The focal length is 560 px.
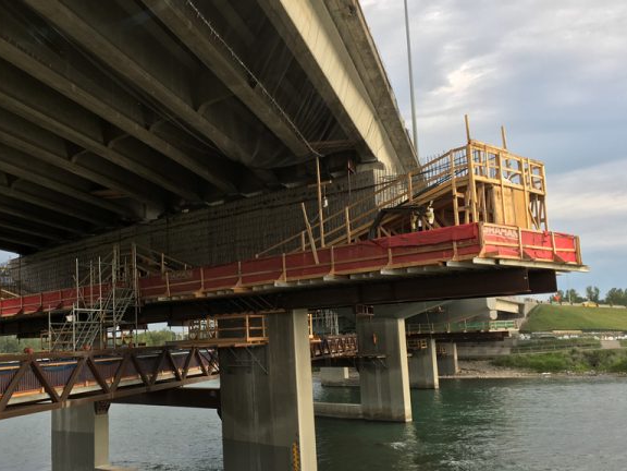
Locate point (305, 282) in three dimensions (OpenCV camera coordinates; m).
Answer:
(-0.32, 1.82, 21.49)

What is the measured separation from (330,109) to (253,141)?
506 centimetres

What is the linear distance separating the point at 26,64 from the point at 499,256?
1518cm

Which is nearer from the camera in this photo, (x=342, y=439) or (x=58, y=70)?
(x=58, y=70)

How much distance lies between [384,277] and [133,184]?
15229mm

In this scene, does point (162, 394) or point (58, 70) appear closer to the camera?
point (58, 70)

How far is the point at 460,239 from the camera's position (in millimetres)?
17907

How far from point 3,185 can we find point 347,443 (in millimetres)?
24471

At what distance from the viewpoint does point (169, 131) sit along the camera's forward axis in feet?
76.8

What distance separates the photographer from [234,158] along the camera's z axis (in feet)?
84.6

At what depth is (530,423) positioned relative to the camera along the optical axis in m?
38.2

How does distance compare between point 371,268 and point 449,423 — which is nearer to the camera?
point 371,268

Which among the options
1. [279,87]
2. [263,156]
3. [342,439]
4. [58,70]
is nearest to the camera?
[58,70]

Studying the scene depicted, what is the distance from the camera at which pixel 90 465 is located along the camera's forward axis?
2733 centimetres

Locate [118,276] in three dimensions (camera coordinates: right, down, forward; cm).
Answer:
(-1164, 243, 3269)

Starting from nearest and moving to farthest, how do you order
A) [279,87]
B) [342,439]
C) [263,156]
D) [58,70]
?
[58,70]
[279,87]
[263,156]
[342,439]

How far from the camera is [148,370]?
2397 centimetres

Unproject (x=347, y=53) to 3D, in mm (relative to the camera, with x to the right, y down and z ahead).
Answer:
(1281, -6832, 21104)

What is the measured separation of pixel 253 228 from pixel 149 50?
1257cm

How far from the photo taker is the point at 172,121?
21690 mm

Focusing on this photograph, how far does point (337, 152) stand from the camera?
1047 inches

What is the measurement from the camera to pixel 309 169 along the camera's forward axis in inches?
1078

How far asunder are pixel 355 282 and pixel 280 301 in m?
3.78
